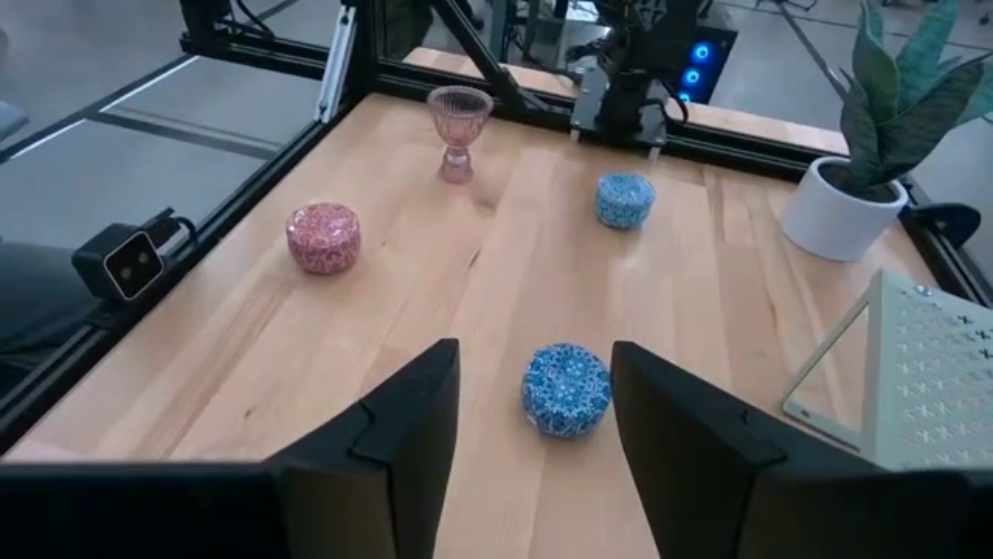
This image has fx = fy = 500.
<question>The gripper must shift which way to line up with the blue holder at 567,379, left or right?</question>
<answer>right</answer>
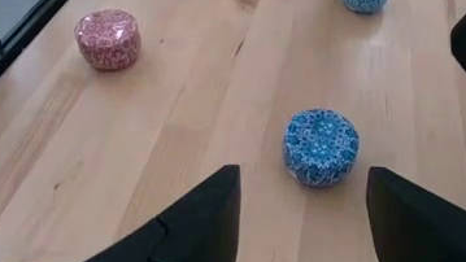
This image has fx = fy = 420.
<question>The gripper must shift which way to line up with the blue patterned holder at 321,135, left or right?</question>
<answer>right</answer>
